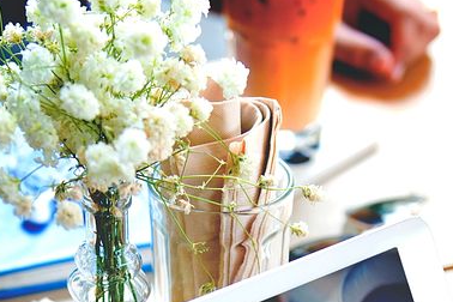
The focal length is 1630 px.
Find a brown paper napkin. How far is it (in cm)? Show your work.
Position in the image: (222, 198)
Endpoints: (193, 296), (251, 97)
Apparent size = sqrt((251 - 193)^2 + (296 - 97)^2) = 207 px
Actual size: about 10.5 cm
Distance from the camera = focal length * actual size / apparent size = 1630 * 10.5 / 207 = 82.7 cm
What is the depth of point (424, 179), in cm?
110.2
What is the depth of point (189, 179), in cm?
82.0
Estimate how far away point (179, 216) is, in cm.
82.8
